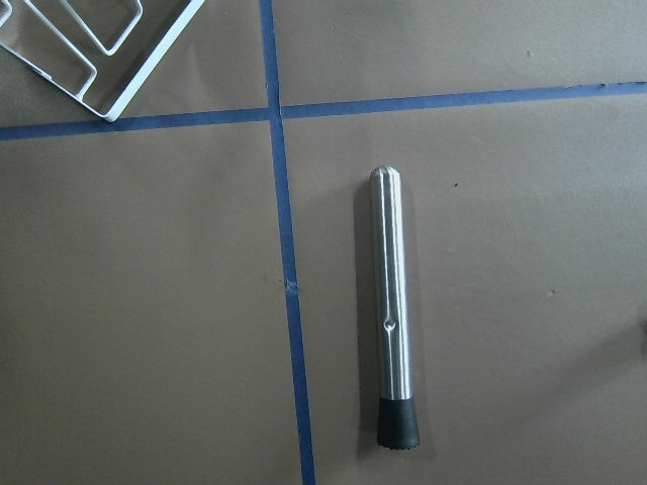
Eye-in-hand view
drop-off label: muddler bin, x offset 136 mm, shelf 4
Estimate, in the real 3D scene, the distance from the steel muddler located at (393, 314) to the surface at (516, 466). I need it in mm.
161 mm.
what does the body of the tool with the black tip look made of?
It looks like shiny metal, probably stainless steel.
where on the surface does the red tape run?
No red tape, it's blue.
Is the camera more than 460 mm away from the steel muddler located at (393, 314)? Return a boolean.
False
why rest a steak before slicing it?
Resting helps the meat hold on to its juices when it's cut.
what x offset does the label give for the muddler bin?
136 mm
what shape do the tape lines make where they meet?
A cross
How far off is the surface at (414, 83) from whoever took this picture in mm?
368 mm.
